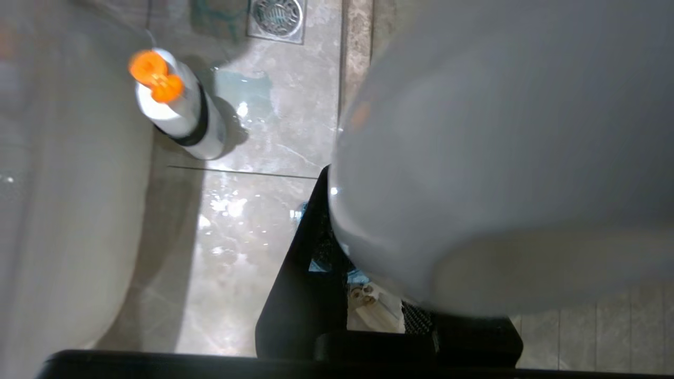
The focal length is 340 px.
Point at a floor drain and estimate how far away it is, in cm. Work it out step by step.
Location: (276, 17)
Edge pixels: (249, 18), (304, 22)
Size in the image = √((304 − 249)² + (22 − 18)²) = 55 px
True size ≈ 10.0 cm
Distance = focal length × true size / size in the image = 340 × 10.0 / 55 = 61.8 cm
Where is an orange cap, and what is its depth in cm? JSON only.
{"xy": [167, 88], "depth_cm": 30.2}
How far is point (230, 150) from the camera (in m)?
0.58
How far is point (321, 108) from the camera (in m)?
0.62
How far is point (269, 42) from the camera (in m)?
0.61
